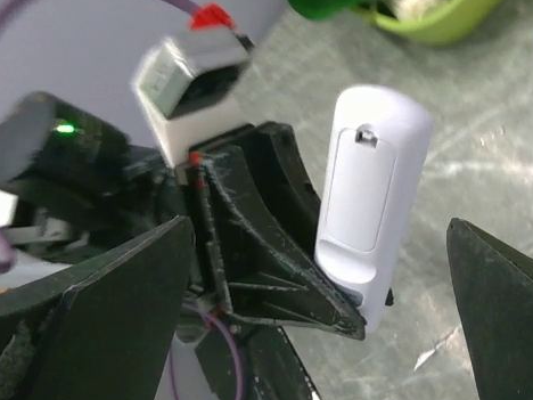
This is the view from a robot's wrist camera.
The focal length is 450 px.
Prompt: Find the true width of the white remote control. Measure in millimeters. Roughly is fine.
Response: Roughly 42mm

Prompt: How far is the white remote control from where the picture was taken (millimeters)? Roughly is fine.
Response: Roughly 187mm

